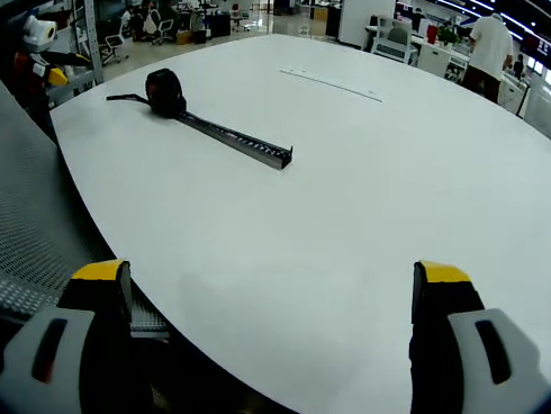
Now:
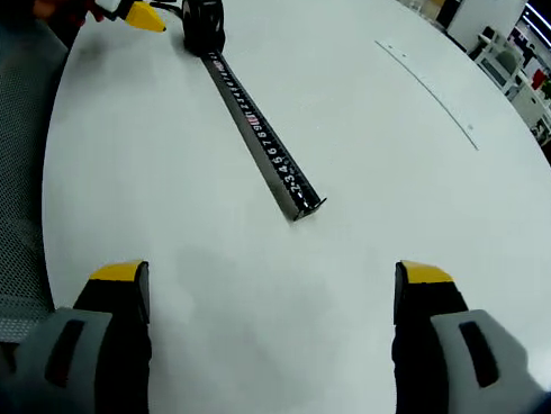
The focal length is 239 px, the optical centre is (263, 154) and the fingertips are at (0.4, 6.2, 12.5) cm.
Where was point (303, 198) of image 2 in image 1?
[282, 154]
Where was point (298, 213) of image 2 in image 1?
[281, 163]
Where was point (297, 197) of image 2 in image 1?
[278, 155]
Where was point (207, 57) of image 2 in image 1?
[180, 117]
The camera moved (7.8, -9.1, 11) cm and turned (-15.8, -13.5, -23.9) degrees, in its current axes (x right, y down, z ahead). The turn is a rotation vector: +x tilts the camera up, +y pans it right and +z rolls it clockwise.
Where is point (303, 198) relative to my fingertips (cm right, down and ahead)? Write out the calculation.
Match in image 1: (282, 154)
Lens distortion: small
With the camera's turn undone = (282, 154) rotated by (15.8, 13.5, 23.9) degrees = (354, 107)
Parallax in y = 107 - 198 = -91 px
Pixels from centre = 107 - 154 = -47 px
Depth = (focal length · move down - pixels from centre · move ahead) / parallax = (239 · (-9.1) - (-47) · 11) / (-91) = (-2174.9 - (-517)) / (-91) = -1657.9 / (-91) = 18.2 cm
Right of the camera ≈ 3.1 cm
Down from the camera ≈ 3.5 cm
Offset = (right, down, depth) - fingertips = (3.1, 3.5, 18.2) - (0.4, 6.2, 12.5) = (2.7, -2.7, 5.7) cm
Is that point where the fingertips would close? no
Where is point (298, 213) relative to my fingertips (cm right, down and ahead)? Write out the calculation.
Match in image 1: (281, 163)
Lens distortion: small
With the camera's turn undone = (281, 163) rotated by (15.8, 13.5, 23.9) degrees = (348, 116)
Parallax in y = 116 - 213 = -97 px
Pixels from centre = 116 - 154 = -38 px
Depth = (focal length · move down - pixels from centre · move ahead) / parallax = (239 · (-9.1) - (-38) · 11) / (-97) = (-2174.9 - (-418)) / (-97) = -1756.9 / (-97) = 18.1 cm
Right of the camera ≈ 2.7 cm
Down from the camera ≈ 4.6 cm
Offset = (right, down, depth) - fingertips = (2.7, 4.6, 18.1) - (0.4, 6.2, 12.5) = (2.3, -1.6, 5.6) cm
Is that point where the fingertips would close? no
